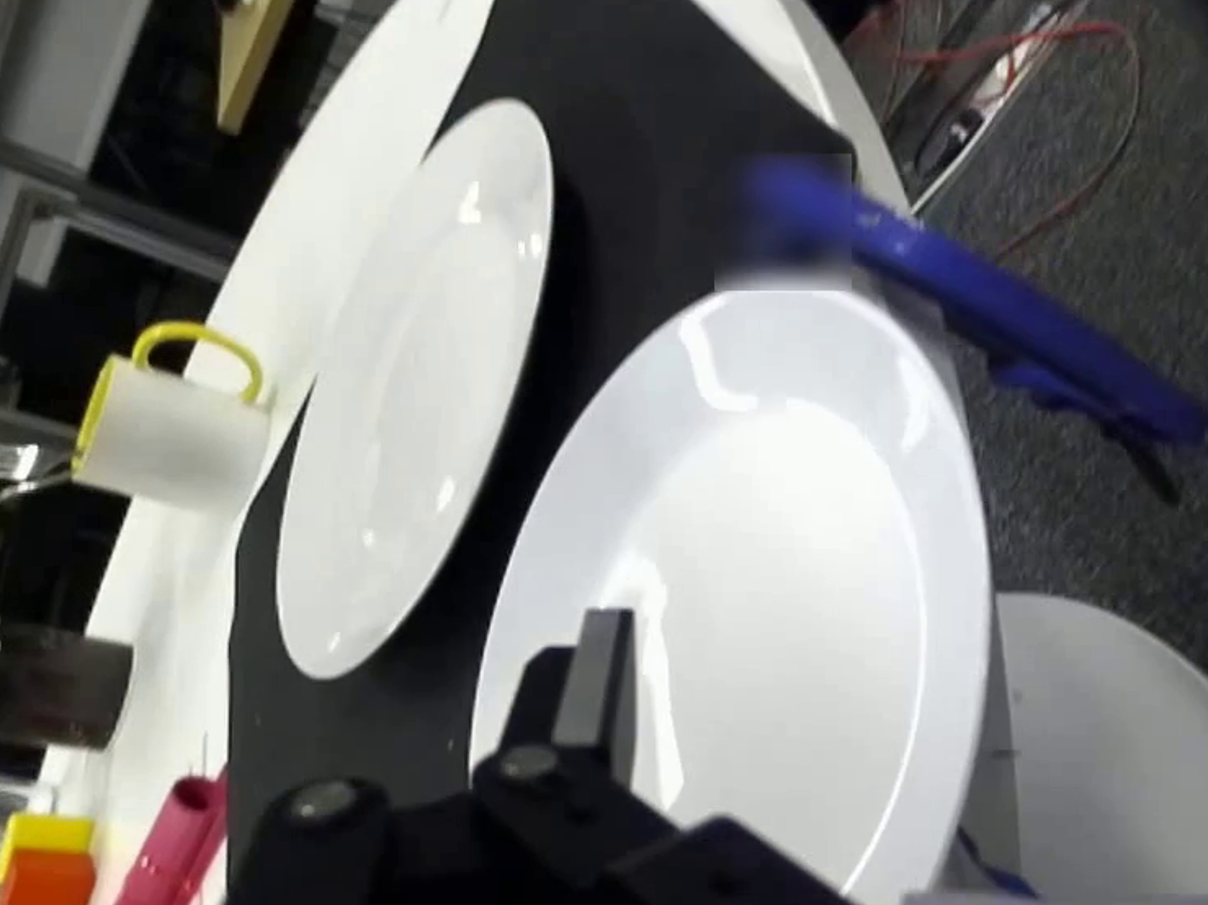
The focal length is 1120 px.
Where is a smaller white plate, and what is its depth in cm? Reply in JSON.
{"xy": [425, 348], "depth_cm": 47.8}
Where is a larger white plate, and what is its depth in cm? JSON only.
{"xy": [759, 495], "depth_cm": 27.9}
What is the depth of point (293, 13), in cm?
135.6
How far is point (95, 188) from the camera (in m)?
4.04
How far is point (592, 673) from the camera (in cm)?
13.8
